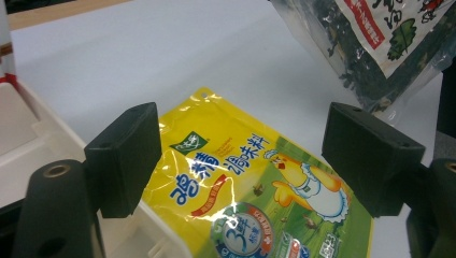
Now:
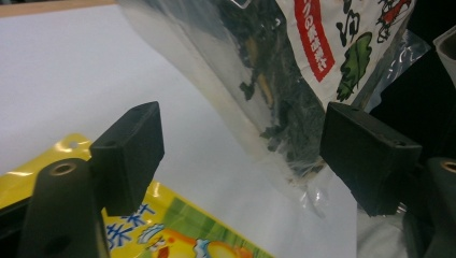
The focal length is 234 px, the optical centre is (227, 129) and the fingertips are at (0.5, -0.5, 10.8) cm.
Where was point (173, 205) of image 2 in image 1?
[279, 141]
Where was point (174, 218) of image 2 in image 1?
[282, 149]
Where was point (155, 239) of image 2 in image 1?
[274, 157]
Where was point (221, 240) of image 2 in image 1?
[317, 166]
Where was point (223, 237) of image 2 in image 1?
[318, 165]
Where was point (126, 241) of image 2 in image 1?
[256, 156]
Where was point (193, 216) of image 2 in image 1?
[294, 150]
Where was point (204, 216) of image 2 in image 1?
[302, 151]
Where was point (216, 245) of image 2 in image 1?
[315, 168]
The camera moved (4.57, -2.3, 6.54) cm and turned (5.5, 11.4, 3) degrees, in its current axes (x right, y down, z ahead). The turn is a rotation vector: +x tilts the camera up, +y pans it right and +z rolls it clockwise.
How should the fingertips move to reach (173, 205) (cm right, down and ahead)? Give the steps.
In image 1: (279, 141)
Lens distortion: small
With the camera's turn undone = (279, 141) rotated by (-5.5, -11.4, -3) degrees = (233, 162)
Shift in x = 233 - 173 = 60 px
Pixels from centre = 233 - 227 = 6 px
Depth = (focal length · move right - pixels from centre · move ahead) / shift = (234 · 4.57 - 6 · 6.54) / 60 = (1069.38 - 39.24) / 60 = 1030.14 / 60 = 17.2 cm
Right of the camera = (x - centre x) · depth / focal length = (173 - 227) · 17.2 / 234 = -4.0 cm
Down from the camera = (y - centre y) · depth / focal length = (205 - 129) · 17.2 / 234 = 5.6 cm
Offset = (right, down, depth) - fingertips = (-4.0, 5.6, 17.2) - (0.5, -0.5, 10.8) = (-4.5, 6.1, 6.4) cm
Would closing now pinch that exact spot? no
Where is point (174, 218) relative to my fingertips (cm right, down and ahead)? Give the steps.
In image 1: (282, 149)
Lens distortion: small
With the camera's turn undone = (282, 149) rotated by (-5.5, -11.4, -3) degrees = (236, 169)
Shift in x = 236 - 174 = 62 px
Pixels from centre = 236 - 227 = 9 px
Depth = (focal length · move right - pixels from centre · move ahead) / shift = (234 · 4.57 - 9 · 6.54) / 62 = (1069.38 - 58.86) / 62 = 1010.52 / 62 = 16.3 cm
Right of the camera = (x - centre x) · depth / focal length = (174 - 227) · 16.3 / 234 = -3.7 cm
Down from the camera = (y - centre y) · depth / focal length = (218 - 129) · 16.3 / 234 = 6.2 cm
Offset = (right, down, depth) - fingertips = (-3.7, 6.2, 16.3) - (0.5, -0.5, 10.8) = (-4.2, 6.7, 5.5) cm
Would closing now pinch that exact spot? no
